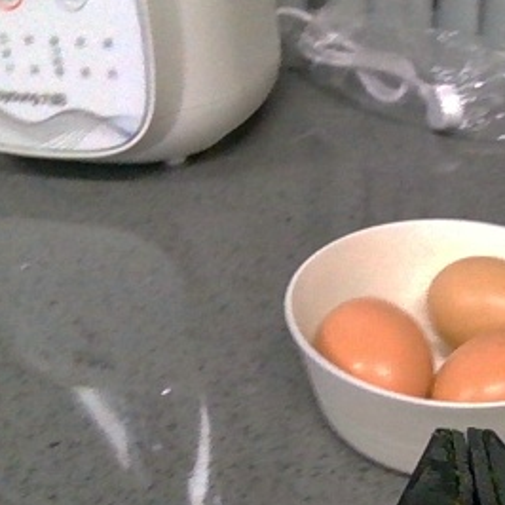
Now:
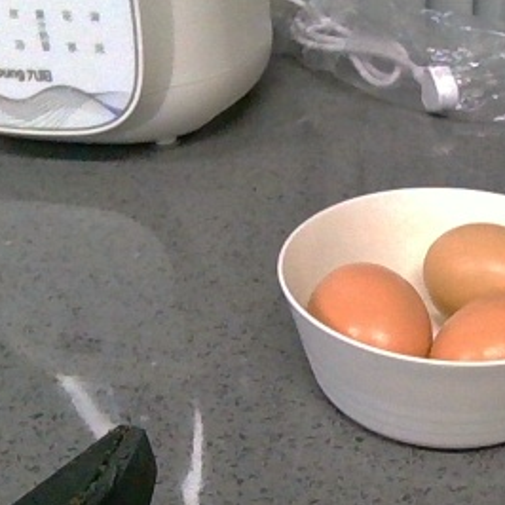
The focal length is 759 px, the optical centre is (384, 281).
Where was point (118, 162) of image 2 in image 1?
[130, 181]
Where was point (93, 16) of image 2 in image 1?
[106, 43]
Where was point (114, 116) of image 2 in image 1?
[126, 139]
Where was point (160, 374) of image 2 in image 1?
[172, 403]
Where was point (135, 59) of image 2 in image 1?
[147, 85]
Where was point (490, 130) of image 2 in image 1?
[494, 148]
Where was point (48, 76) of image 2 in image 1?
[62, 101]
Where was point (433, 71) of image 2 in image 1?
[439, 90]
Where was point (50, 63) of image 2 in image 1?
[64, 88]
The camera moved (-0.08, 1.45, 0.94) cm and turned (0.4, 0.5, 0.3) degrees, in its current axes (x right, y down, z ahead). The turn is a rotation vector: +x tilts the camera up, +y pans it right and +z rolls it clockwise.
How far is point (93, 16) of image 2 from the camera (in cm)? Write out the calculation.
Same point in image 1: (106, 43)
Lens distortion: small
Without the rotation = (106, 43) rotated by (-0.4, -0.5, -0.3) degrees = (98, 50)
Shift in y = 50 - 16 = 34 px
Pixels from centre = 50 - 281 = -231 px
Depth = (focal length × move down - pixels from centre × move ahead) / shift = (759 × 1.45 - (-231) × 0.94) / 34 = (1100.55 - (-217.14)) / 34 = 1317.69 / 34 = 38.8 cm
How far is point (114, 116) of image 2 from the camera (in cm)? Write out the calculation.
Same point in image 1: (126, 139)
Lens distortion: small
Without the rotation = (126, 139) rotated by (-0.4, -0.5, -0.3) degrees = (118, 145)
Shift in y = 145 - 116 = 29 px
Pixels from centre = 145 - 281 = -136 px
Depth = (focal length × move down - pixels from centre × move ahead) / shift = (759 × 1.45 - (-136) × 0.94) / 29 = (1100.55 - (-127.84)) / 29 = 1228.39 / 29 = 42.4 cm
